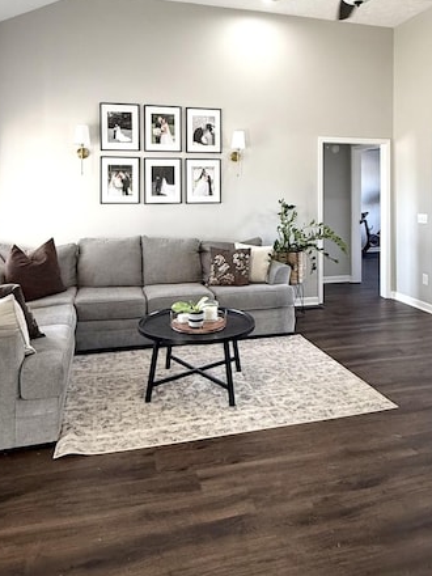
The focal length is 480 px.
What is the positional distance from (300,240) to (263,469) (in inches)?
130

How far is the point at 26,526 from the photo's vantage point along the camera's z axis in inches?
91.1

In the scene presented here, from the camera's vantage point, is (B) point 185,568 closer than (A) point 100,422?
Yes

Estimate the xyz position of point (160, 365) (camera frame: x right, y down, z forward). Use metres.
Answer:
(-0.44, 0.58, 4.10)

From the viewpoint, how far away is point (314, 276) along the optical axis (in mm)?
5961

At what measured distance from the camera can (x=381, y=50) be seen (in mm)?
5611

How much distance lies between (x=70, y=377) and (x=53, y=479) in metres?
1.15

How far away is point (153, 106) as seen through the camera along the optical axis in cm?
511

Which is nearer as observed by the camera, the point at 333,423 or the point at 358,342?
the point at 333,423

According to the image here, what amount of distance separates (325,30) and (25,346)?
4.92 metres

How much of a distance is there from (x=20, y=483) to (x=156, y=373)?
4.60ft

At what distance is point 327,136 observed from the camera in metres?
5.71

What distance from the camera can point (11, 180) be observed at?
4.98 meters

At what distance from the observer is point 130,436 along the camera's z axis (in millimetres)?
2985

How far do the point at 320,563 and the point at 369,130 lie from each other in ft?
16.6

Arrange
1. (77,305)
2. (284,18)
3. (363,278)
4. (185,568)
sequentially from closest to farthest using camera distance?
(185,568) → (77,305) → (284,18) → (363,278)

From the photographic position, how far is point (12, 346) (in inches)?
105

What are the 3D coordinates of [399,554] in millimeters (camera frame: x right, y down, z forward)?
(726, 1006, 2108)

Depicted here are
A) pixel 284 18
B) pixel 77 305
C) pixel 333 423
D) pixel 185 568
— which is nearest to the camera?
pixel 185 568

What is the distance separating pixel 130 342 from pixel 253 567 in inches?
104

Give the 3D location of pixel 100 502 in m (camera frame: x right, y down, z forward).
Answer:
(-0.52, 0.93, 2.46)

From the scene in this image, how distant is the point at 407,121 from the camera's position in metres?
5.55

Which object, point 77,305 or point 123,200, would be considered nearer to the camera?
point 77,305
